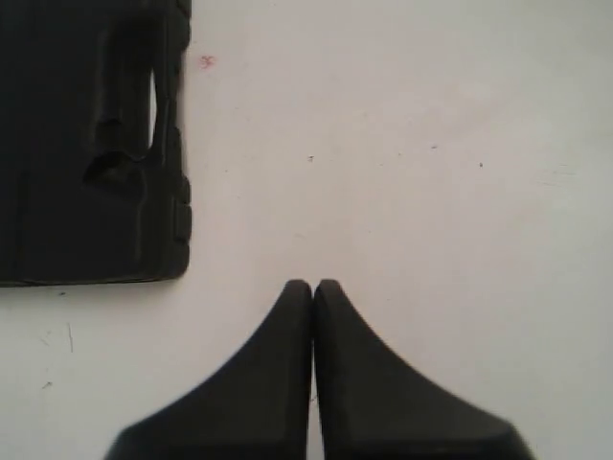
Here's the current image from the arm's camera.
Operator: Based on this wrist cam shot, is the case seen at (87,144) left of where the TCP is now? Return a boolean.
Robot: true
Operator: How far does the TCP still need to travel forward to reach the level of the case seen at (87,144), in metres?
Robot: 0.243
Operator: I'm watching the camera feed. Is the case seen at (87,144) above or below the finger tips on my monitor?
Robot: above
